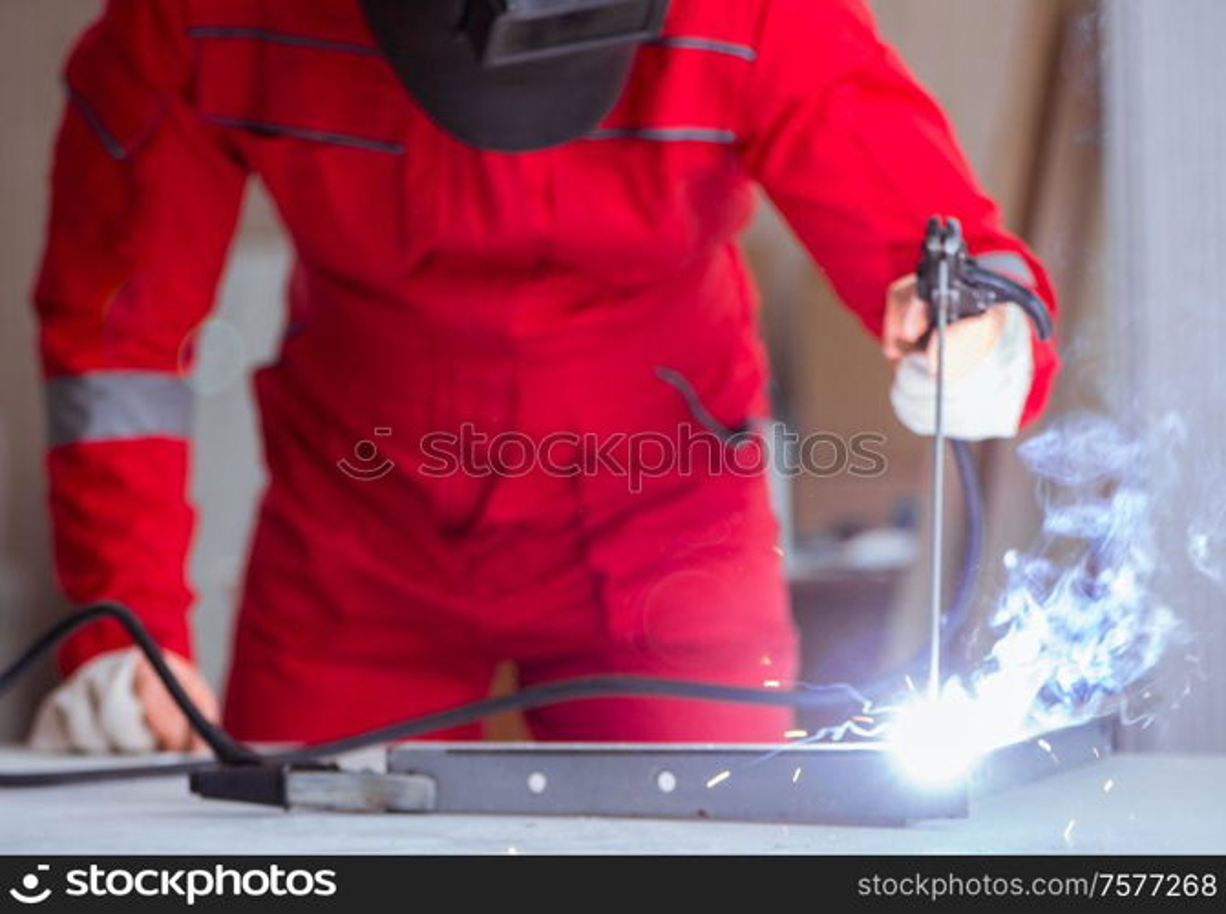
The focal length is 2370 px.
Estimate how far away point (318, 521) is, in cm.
234.8
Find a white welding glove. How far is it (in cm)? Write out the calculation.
Pixel: (972, 390)
Endpoints: (899, 419), (1033, 362)
Span in pixels = √((1033 − 899)² + (419 − 362)²) = 146 px
Physical span ≈ 11.0 cm
Distance from the camera = focal length × physical span ÷ span in pixels = 2370 × 11.0 ÷ 146 = 178.6 cm
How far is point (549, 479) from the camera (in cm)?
219.2
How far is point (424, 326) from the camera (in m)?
2.190
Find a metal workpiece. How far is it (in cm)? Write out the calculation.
Pixel: (728, 779)
Endpoints: (388, 768), (1111, 746)
Span in pixels = √((1111 − 388)² + (768 − 746)²) = 723 px
Physical span ≈ 44.5 cm
Distance from the camera = focal length × physical span ÷ span in pixels = 2370 × 44.5 ÷ 723 = 145.9 cm
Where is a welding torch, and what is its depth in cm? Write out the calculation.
Pixel: (949, 308)
Endpoints: (930, 695), (960, 223)
Span in pixels = √((960 − 930)² + (695 − 223)²) = 473 px
Physical span ≈ 31.3 cm
Distance from the camera = focal length × physical span ÷ span in pixels = 2370 × 31.3 ÷ 473 = 156.8 cm
